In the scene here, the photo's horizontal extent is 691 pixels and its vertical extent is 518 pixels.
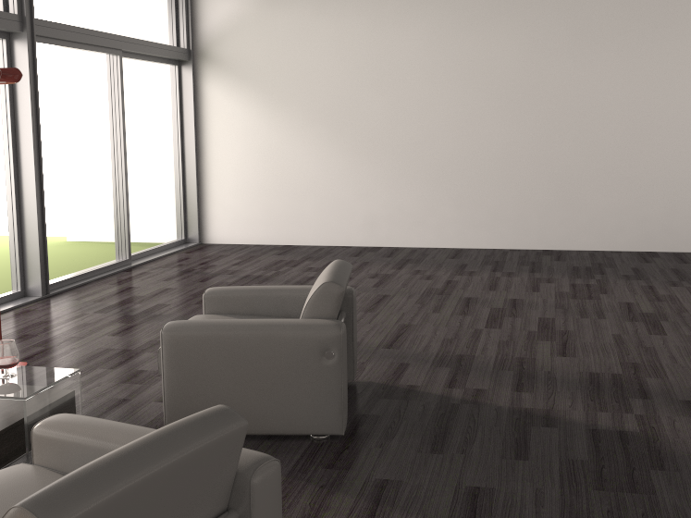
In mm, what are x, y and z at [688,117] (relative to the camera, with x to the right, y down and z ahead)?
(3653, -1499, 8572)

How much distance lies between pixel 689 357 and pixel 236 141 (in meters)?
6.30

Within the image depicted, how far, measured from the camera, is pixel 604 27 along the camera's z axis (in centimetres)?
862

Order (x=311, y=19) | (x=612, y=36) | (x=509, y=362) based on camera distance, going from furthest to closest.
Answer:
(x=311, y=19) > (x=612, y=36) > (x=509, y=362)

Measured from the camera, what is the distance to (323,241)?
32.1 ft

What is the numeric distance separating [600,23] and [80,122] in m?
6.36

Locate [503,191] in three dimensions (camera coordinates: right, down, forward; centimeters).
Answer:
(178, -77, 916)

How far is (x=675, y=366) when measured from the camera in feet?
15.6

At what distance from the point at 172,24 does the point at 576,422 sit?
7.44 metres

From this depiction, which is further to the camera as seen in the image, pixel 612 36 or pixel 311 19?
pixel 311 19

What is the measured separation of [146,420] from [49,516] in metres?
2.54

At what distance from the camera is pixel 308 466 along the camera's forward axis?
3500mm

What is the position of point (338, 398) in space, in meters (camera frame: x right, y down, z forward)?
(-0.03, 0.62, 3.72)

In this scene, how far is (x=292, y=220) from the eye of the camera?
9.83m

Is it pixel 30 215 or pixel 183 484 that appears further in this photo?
pixel 30 215

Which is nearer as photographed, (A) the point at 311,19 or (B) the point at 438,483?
(B) the point at 438,483

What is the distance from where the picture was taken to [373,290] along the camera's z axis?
7085 millimetres

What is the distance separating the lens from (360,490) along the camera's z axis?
3264 mm

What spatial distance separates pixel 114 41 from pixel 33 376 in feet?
17.2

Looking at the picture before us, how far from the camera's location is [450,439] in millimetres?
3750

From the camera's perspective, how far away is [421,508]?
3105mm

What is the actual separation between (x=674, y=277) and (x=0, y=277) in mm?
6371

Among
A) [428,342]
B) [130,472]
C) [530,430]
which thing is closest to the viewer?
[130,472]
